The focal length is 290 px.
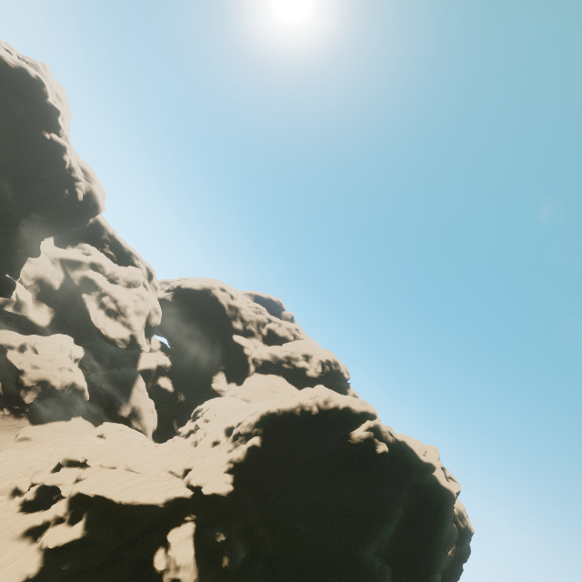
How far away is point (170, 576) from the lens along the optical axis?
86.6 feet

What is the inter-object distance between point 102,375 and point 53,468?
45628mm

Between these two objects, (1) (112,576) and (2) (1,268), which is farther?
(2) (1,268)

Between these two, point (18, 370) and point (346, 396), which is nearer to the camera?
point (346, 396)

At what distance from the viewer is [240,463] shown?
3591cm

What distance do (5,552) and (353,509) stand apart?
34.8 meters

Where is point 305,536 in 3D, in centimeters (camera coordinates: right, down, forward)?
(173, 3014, 3566)

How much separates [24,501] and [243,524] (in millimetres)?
24704

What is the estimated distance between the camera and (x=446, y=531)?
135 feet

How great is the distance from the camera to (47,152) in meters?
57.8

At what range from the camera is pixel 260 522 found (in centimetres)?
3538

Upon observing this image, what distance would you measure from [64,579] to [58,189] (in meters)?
64.4

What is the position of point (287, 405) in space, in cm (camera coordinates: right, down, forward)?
(-43, 1525, 3888)

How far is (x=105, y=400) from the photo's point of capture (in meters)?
71.4

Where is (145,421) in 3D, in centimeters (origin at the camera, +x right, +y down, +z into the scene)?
(-3745, 3369, 7512)

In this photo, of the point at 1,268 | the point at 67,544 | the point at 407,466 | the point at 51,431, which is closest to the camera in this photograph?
the point at 67,544

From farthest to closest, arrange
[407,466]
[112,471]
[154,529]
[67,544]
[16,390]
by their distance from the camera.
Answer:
[16,390]
[407,466]
[112,471]
[154,529]
[67,544]

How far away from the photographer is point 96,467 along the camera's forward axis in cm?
3416

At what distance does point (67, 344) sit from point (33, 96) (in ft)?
159

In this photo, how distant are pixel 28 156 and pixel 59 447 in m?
52.5

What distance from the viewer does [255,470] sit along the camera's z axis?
35531 mm

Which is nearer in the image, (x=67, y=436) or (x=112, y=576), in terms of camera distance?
(x=112, y=576)

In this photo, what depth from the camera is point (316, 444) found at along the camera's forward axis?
36.9 meters
